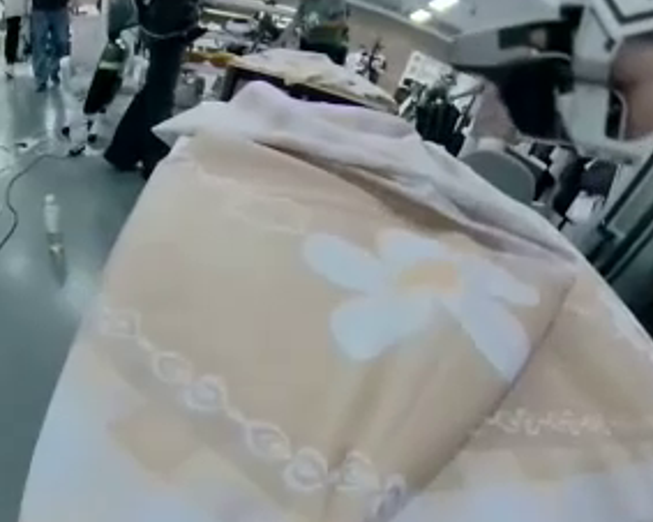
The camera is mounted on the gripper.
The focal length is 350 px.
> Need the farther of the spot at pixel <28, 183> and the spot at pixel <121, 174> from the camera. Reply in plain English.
That would be the spot at pixel <121, 174>.
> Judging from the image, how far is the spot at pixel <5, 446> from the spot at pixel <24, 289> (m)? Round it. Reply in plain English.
About 0.63m apart.
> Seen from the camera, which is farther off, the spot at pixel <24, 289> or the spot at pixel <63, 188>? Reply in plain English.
The spot at pixel <63, 188> is the more distant one.
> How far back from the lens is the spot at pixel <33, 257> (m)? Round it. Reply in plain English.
Looks like 1.16m.
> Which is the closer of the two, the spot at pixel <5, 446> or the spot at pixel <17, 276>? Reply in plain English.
The nearer one is the spot at pixel <5, 446>.
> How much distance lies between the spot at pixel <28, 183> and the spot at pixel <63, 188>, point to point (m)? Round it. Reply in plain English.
Estimated: 0.22m.
